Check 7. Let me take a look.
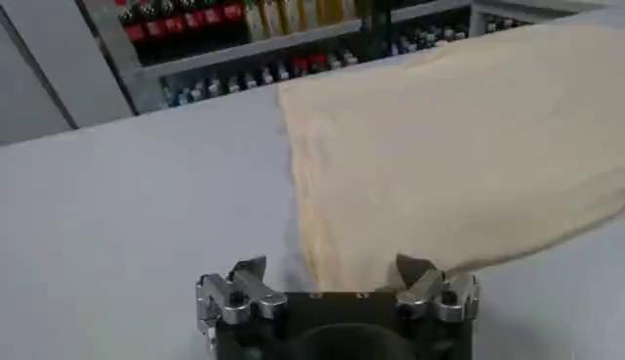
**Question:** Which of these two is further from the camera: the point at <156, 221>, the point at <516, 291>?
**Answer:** The point at <156, 221>.

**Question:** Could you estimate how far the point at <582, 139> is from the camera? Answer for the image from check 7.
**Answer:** 30.9 centimetres.

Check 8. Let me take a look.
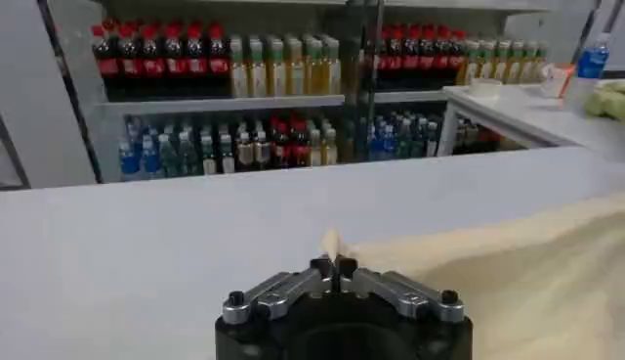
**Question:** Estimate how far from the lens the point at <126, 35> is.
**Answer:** 106.0 centimetres.

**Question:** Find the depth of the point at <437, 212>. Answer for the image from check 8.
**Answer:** 44.5 centimetres.

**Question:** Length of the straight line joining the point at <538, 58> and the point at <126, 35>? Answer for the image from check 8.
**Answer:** 167.8 centimetres.

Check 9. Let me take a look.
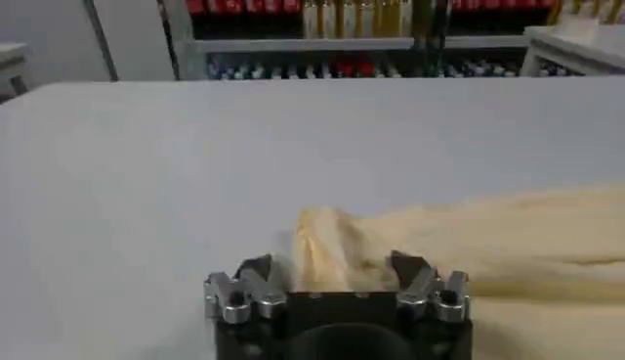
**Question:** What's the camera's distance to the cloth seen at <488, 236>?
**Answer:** 25.1 centimetres.

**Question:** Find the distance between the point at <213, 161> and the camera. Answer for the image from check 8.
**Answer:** 126.1 centimetres.

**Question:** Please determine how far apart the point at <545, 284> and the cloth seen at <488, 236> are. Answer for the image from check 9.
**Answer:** 4.8 centimetres.

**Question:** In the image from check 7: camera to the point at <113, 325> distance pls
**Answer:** 22.8 centimetres.

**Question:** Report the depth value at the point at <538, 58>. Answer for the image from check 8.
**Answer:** 143.7 centimetres.

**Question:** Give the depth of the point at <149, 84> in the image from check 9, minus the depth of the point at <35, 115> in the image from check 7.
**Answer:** -120.0 centimetres.

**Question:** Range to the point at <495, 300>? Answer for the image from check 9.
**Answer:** 21.0 centimetres.

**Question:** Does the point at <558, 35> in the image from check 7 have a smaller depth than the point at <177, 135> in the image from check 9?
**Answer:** No.

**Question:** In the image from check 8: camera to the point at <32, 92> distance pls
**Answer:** 154.8 centimetres.

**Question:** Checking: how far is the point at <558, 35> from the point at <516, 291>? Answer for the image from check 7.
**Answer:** 54.5 centimetres.

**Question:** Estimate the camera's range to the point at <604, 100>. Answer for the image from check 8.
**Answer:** 86.6 centimetres.

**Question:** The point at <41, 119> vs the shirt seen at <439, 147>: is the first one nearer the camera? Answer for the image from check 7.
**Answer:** No.

